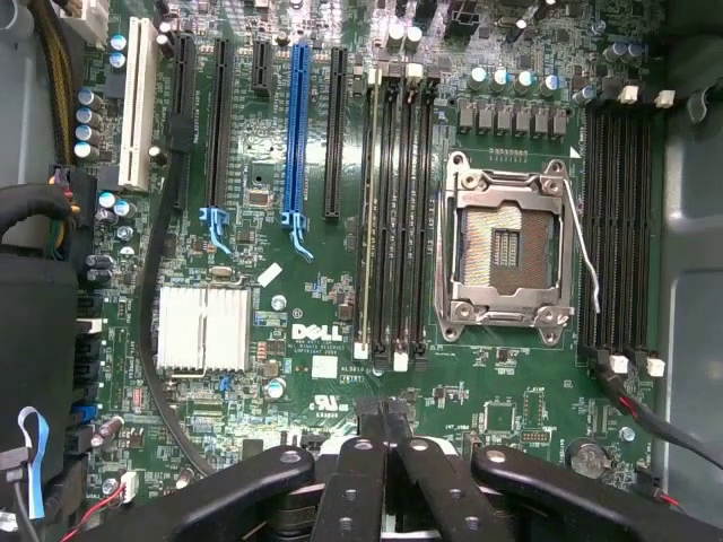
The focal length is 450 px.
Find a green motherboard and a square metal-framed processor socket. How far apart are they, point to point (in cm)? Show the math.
Green motherboard: at (338, 304), depth: about 23.9 cm
Square metal-framed processor socket: at (504, 248), depth: about 24.3 cm
Difference across the image: about 9.5 cm
Depth difference = 24.3 - 23.9 = 0.4 cm
Total distance = sqrt(difference across the image^2 + depth difference^2) = sqrt(9.5^2 + 0.4^2) = 9.5 cm
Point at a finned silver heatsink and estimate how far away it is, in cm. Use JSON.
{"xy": [203, 329], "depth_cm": 22.7}
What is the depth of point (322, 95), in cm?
24.1
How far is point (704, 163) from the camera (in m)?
0.230
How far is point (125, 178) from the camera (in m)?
0.220
